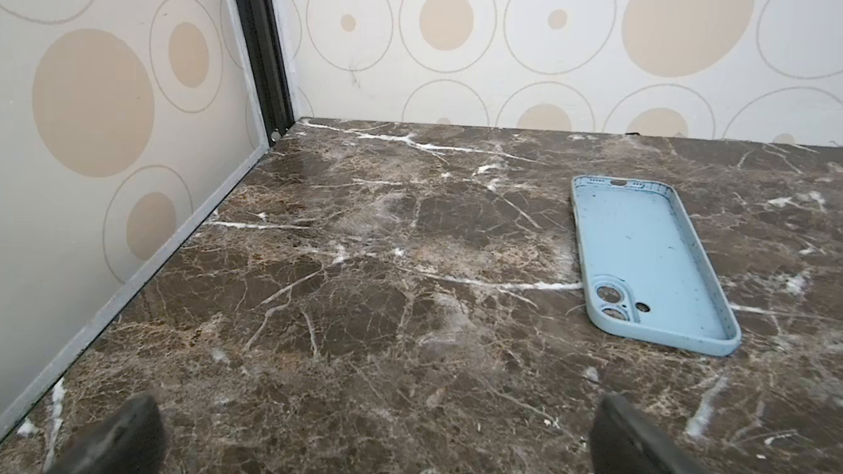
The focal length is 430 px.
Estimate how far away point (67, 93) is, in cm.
30.8
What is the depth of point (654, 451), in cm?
7.5
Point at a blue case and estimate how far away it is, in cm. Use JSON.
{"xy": [656, 298], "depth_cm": 25.8}
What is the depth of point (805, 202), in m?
0.322
